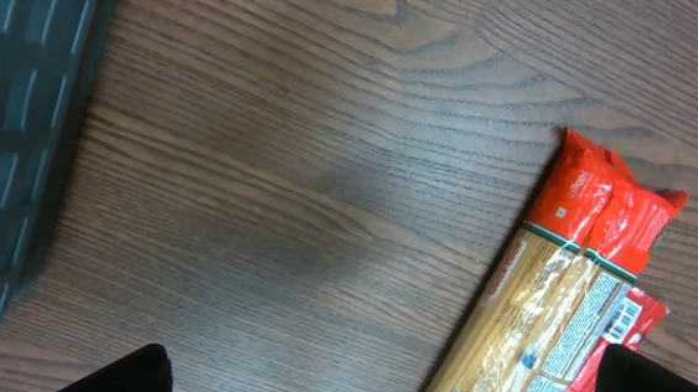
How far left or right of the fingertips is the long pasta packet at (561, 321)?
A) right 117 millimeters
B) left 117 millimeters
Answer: A
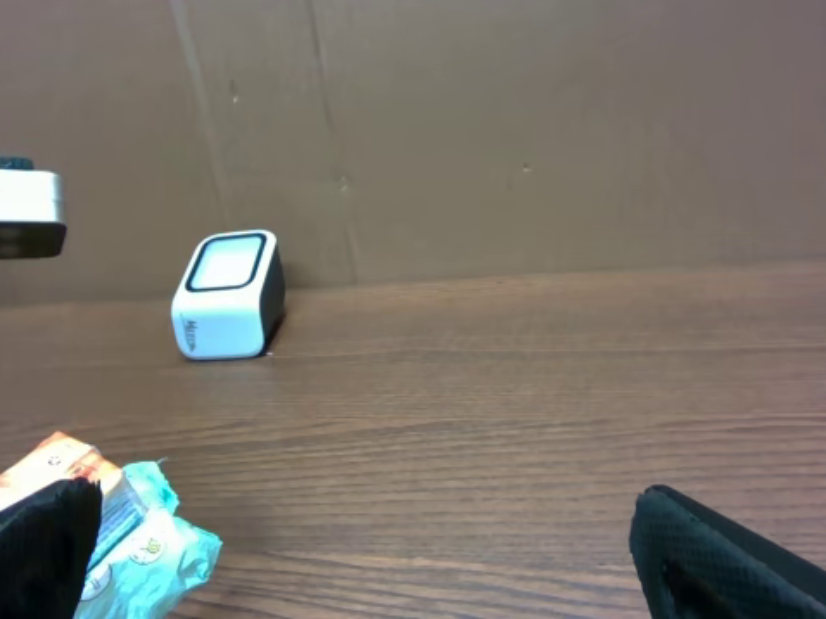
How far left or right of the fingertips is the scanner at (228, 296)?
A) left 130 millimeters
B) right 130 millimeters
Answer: A
